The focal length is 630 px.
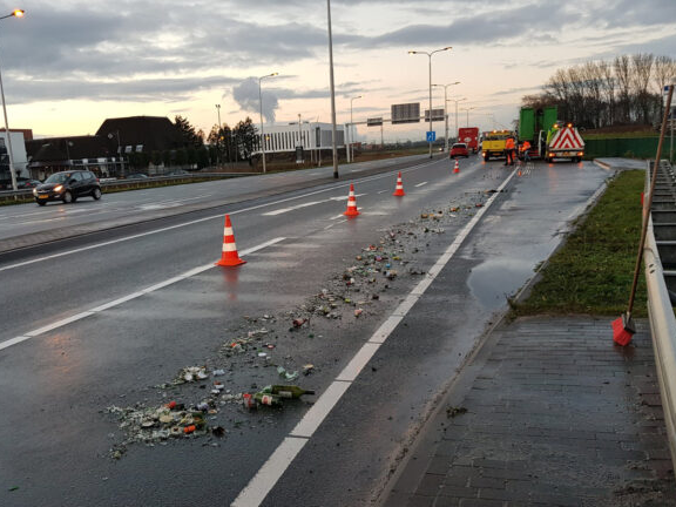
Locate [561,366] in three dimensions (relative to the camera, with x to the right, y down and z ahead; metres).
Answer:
(1.82, 0.92, 5.19)

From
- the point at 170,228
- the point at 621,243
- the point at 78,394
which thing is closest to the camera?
the point at 78,394

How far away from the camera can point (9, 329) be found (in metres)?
7.05

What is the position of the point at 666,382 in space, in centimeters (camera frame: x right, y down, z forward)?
(131, 52, 257)

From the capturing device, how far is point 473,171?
37737 mm

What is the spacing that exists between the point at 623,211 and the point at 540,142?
31.9m

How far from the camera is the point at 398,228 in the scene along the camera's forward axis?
14469 mm

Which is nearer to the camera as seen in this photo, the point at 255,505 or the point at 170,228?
the point at 255,505

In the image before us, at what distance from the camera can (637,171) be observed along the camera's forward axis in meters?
29.2

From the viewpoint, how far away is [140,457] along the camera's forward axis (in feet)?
13.2

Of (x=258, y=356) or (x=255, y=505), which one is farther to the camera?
(x=258, y=356)

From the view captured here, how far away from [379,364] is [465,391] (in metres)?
1.07

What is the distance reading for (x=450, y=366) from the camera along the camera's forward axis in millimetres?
5576

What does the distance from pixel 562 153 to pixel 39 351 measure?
129 ft

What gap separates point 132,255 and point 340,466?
9.12 metres

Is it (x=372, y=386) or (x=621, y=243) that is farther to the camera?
(x=621, y=243)

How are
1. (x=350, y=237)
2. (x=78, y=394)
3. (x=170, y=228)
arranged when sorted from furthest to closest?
(x=170, y=228), (x=350, y=237), (x=78, y=394)

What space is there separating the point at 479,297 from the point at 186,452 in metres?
4.93

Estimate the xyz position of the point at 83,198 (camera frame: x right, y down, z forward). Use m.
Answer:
(-14.28, -3.07, 34.74)

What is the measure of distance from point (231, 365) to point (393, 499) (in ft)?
8.78

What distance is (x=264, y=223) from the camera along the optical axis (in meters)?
16.4

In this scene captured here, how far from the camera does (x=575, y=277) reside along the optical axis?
8.27 m

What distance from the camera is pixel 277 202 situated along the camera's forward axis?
2268 cm
